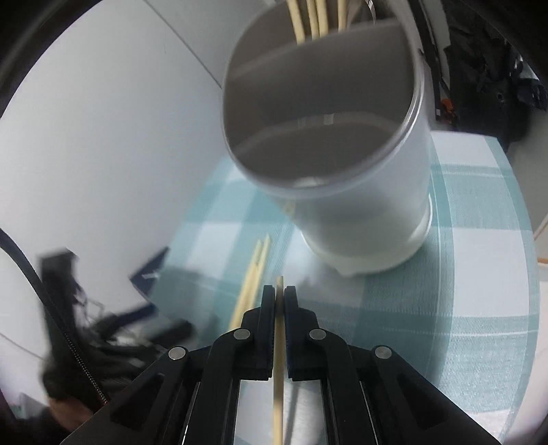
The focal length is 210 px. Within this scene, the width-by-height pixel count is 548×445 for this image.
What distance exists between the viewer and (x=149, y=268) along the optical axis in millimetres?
756

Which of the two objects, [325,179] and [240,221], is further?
[240,221]

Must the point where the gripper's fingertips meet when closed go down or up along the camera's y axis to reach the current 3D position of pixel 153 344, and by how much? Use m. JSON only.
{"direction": "down", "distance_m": 0.044}

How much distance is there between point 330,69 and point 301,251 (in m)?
0.14

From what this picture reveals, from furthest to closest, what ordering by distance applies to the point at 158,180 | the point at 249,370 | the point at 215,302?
the point at 158,180
the point at 215,302
the point at 249,370

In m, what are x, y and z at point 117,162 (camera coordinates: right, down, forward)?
(-0.682, -0.315, 0.647)

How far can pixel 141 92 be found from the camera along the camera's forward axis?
64.1 centimetres

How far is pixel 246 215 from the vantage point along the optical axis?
0.24 metres

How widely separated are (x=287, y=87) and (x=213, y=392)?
0.464 ft

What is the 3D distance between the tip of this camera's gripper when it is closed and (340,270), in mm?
48

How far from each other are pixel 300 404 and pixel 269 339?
0.301 feet

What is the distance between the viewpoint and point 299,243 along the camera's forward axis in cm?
19.0

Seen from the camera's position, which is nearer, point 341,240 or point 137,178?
point 341,240

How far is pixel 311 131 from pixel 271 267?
5.21 inches

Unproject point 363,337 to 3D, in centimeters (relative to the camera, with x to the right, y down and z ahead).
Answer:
(5.7, 6.9, 12.6)

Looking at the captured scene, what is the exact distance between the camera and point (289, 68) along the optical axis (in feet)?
0.28

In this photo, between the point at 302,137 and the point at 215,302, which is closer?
the point at 302,137

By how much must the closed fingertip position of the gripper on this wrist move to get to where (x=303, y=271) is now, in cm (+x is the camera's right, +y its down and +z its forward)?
(1.8, -0.8, 4.5)

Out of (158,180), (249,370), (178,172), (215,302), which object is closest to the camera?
(249,370)

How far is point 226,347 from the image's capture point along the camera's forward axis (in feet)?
0.23

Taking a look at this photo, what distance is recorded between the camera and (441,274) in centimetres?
11.6

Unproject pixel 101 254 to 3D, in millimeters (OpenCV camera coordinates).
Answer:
(-740, 69, 638)

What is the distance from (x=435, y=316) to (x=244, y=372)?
0.12 m

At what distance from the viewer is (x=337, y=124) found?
7.5 cm

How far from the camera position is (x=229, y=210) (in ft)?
0.86

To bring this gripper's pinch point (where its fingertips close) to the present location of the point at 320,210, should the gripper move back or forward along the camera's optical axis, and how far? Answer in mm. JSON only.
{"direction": "back", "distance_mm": 40}

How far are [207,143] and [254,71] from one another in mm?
1074
